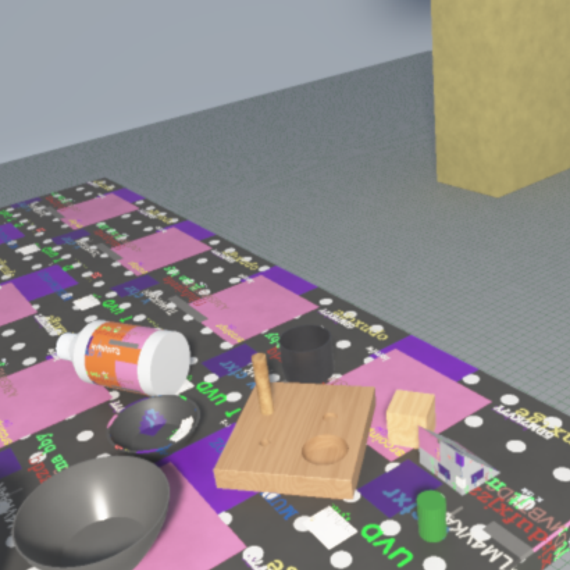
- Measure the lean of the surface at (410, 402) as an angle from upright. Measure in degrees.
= 90
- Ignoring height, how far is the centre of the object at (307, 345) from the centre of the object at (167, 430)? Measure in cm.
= 17.6
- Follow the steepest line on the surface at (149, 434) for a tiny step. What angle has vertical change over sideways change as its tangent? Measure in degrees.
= 2
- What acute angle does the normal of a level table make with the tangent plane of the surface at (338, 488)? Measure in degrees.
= 0
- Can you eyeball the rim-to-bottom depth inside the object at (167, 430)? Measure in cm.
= 2.1
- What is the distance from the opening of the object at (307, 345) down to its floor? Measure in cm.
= 3.5
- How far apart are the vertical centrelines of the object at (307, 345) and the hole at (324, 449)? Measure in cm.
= 15.6
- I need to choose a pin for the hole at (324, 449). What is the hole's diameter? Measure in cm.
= 4.1
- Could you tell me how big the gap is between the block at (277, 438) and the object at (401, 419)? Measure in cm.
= 2.0
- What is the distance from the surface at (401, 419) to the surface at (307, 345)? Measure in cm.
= 18.1
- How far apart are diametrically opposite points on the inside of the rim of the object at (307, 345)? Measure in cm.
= 5.2
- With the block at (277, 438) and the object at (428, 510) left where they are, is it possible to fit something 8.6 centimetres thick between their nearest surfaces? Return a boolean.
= False
